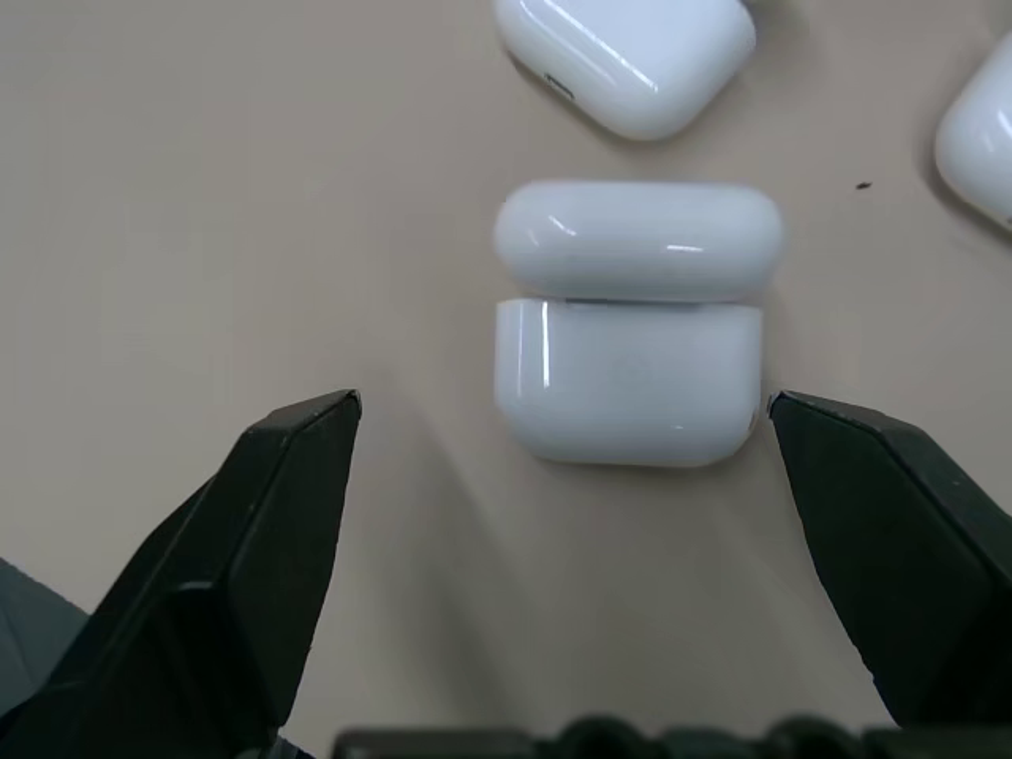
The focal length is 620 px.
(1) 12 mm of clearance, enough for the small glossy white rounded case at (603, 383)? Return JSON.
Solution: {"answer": false}
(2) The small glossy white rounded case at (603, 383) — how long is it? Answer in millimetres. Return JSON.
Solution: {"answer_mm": 44}
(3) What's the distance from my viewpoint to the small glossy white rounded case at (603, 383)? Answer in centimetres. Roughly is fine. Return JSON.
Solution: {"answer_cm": 10}
